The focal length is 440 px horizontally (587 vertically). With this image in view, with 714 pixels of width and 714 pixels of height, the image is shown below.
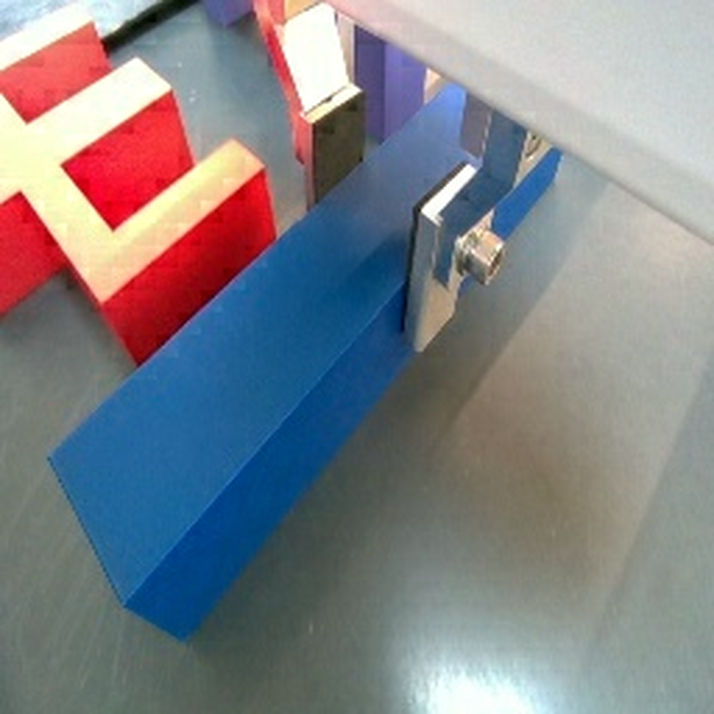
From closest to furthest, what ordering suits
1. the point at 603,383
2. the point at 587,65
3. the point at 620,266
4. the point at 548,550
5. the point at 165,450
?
the point at 587,65
the point at 165,450
the point at 548,550
the point at 603,383
the point at 620,266

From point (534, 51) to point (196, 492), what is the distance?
0.090 metres

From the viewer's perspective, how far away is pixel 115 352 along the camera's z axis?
164 mm

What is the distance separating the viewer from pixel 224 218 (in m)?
0.158

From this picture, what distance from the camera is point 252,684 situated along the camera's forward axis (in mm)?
114

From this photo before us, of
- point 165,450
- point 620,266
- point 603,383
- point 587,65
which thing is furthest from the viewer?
point 620,266

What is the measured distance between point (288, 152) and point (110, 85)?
0.080 m

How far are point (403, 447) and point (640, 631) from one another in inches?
2.93

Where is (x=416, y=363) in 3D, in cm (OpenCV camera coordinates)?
(2.4, 0.1, 15.7)

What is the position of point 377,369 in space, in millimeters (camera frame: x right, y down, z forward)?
(9, 2, 139)

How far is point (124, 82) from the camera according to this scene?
0.191 metres

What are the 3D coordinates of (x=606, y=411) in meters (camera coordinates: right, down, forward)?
(0.087, 0.013, 0.146)

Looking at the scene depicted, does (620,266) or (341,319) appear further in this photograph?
(620,266)

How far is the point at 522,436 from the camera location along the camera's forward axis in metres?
0.143

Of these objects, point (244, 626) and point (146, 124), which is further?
point (146, 124)

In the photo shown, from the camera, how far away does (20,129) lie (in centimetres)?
17.8

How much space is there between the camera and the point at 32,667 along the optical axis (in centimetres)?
11.8

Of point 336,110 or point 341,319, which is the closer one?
point 341,319

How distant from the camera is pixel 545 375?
153mm

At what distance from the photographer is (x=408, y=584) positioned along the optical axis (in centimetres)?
12.4

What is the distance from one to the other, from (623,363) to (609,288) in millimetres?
27

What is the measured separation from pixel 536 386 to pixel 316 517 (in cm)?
8.2

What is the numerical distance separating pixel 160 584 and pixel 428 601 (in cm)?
7.0
